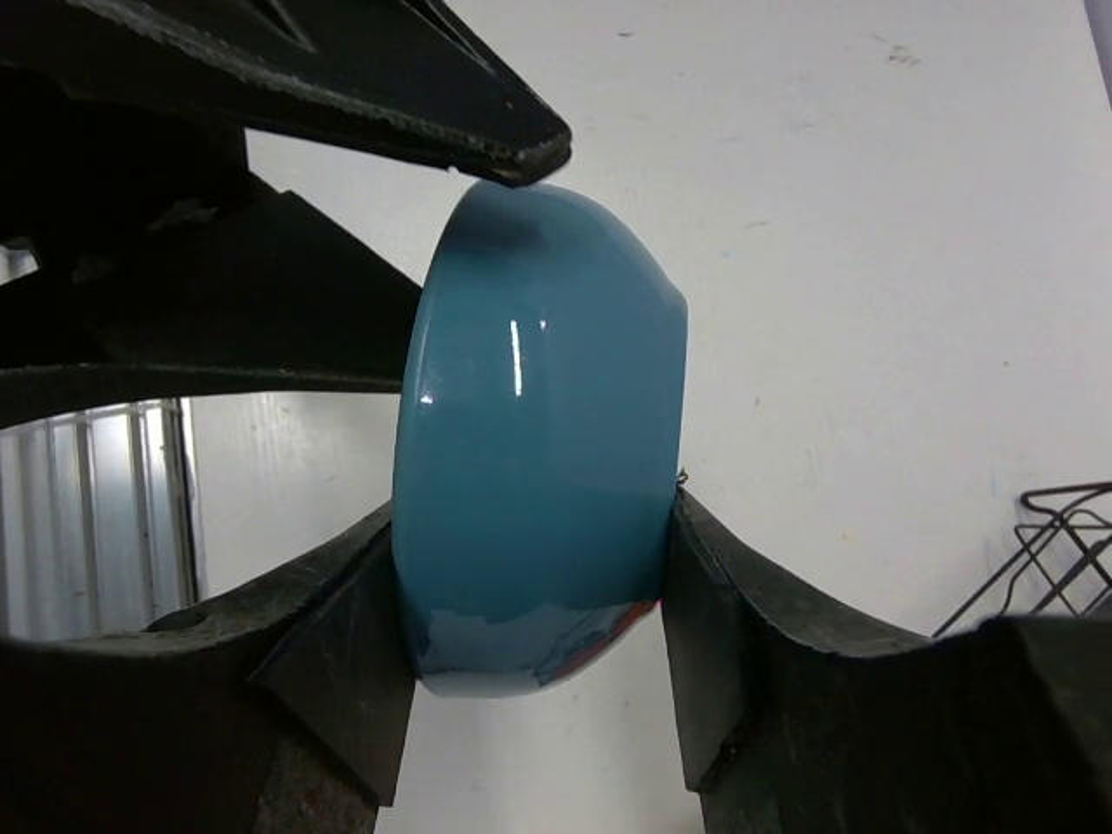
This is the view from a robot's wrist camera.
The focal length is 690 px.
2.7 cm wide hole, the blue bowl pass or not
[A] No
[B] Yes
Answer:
A
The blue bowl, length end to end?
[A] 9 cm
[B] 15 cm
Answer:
A
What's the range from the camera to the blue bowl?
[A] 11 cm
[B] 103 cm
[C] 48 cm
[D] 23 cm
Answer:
A
